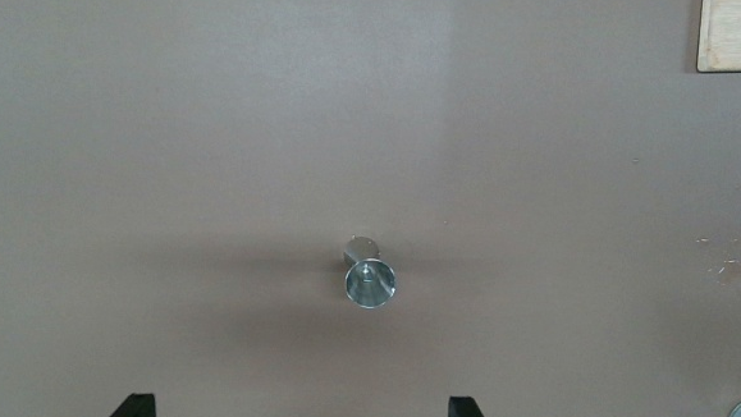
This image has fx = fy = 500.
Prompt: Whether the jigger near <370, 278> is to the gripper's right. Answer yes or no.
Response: yes

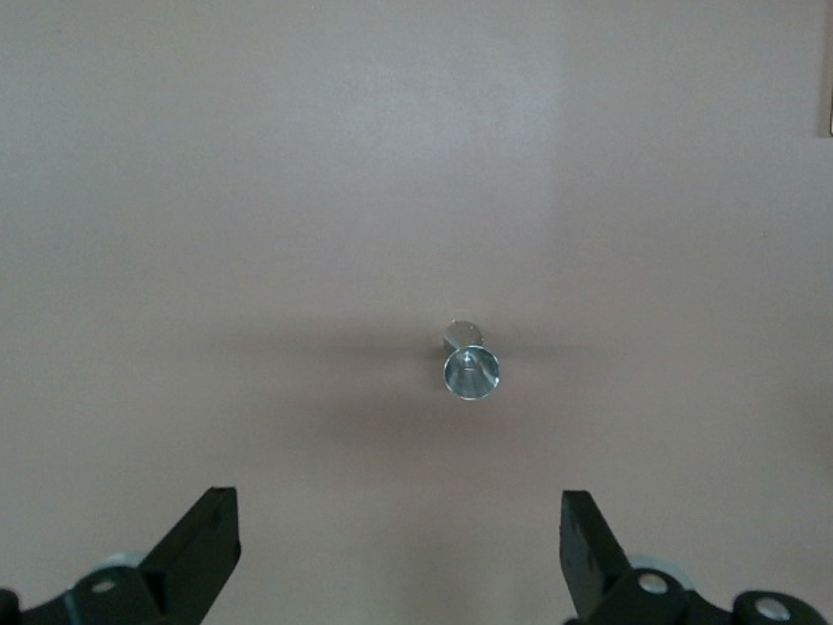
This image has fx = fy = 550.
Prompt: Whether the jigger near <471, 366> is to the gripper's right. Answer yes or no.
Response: yes

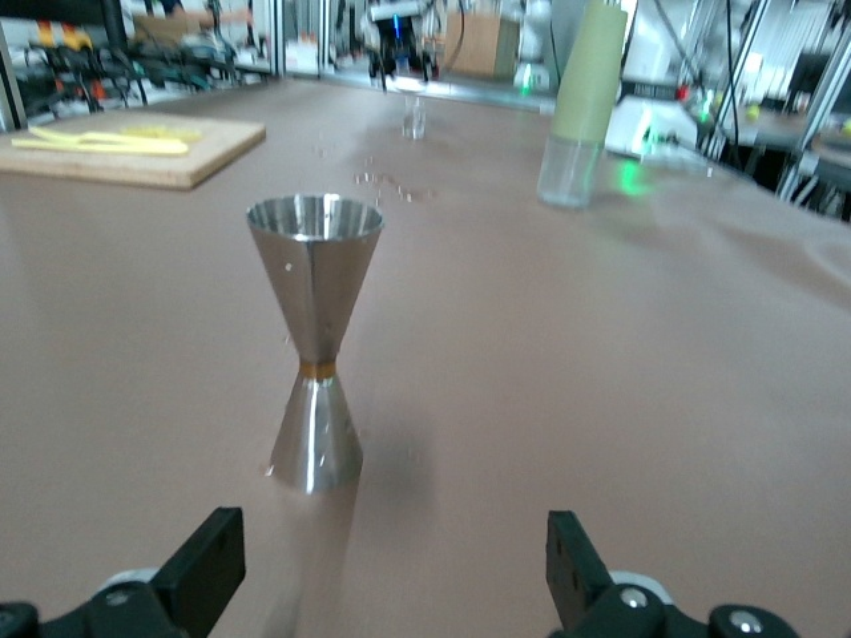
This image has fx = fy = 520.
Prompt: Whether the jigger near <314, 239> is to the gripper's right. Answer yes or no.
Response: no

